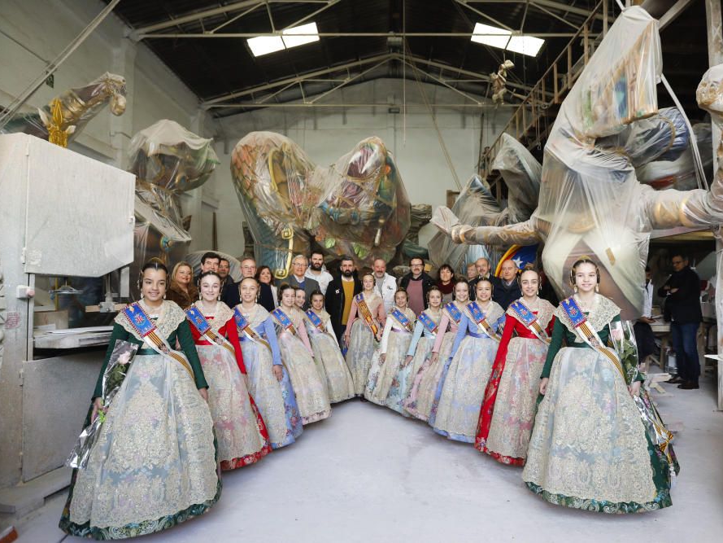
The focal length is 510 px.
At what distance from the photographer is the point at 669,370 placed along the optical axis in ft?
21.6

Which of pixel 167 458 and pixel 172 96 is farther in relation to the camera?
pixel 172 96

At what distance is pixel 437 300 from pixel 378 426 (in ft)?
4.21

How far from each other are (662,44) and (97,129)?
895 cm

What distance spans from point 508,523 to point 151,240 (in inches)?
217

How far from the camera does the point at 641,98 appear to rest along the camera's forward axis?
339cm

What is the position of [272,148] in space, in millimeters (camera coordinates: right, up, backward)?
(-1485, 2061, -8665)

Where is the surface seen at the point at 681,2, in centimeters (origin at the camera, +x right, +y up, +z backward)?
(305, 255, -479)

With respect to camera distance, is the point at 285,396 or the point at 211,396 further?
the point at 285,396

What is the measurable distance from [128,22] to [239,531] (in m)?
10.2

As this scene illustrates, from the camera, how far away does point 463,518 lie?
2879 mm

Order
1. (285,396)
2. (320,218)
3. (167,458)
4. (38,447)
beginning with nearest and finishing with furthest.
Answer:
(167,458), (38,447), (285,396), (320,218)

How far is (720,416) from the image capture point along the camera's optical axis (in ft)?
15.6

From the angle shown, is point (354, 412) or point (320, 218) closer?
point (354, 412)

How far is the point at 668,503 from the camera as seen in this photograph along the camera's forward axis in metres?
2.66

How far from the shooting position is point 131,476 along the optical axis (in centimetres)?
248

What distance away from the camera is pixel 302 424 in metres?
4.32

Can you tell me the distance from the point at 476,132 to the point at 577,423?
12.6 m

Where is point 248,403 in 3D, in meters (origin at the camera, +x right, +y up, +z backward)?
(-0.78, -0.91, -3.56)

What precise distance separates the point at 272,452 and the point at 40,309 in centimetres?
222

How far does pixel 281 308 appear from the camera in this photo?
4.66 metres

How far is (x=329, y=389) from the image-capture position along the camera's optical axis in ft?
17.0

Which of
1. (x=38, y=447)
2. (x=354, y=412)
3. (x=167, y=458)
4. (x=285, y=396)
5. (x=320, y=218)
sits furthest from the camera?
(x=320, y=218)
